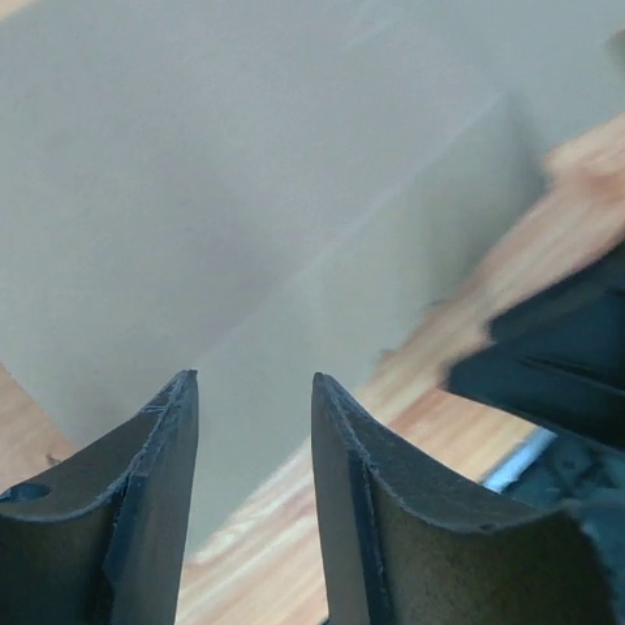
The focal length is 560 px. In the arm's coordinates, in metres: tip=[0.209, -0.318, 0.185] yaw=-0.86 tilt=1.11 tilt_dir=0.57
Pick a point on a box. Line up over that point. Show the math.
Box: pixel (307, 207)
Where the gripper would land: (165, 407)
Error right in the image ~ 0.079 m
Error up in the image ~ 0.123 m
Image right, in the arm's axes = (cos(yaw), sin(yaw)) = (cos(-0.86), sin(-0.86)) = (0.652, -0.758)
Image up, in the arm's axes = (-sin(yaw), cos(yaw)) = (0.758, 0.652)
Move = error right * image right + error up * image up = 0.079 * (0.652, -0.758) + 0.123 * (0.758, 0.652) = (0.145, 0.020) m
Target = tip + move = (0.209, -0.318) + (0.145, 0.020) = (0.354, -0.298) m
Distance to move = sqrt(0.145**2 + 0.020**2) = 0.146 m
Lined up before the move (within 0.02 m)? 0.146 >= 0.02, so no
